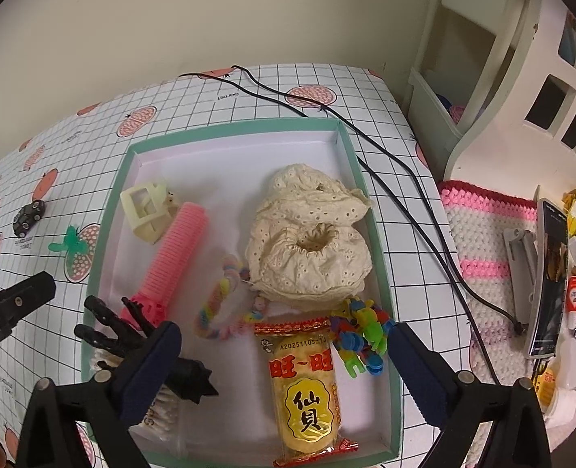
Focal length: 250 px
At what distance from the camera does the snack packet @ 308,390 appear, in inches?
5.0 in

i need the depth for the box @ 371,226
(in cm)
17.8 cm

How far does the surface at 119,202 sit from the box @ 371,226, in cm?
23.5 cm

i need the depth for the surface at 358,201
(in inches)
6.4 in

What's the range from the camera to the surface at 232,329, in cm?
17.0 cm

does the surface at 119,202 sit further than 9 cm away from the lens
yep

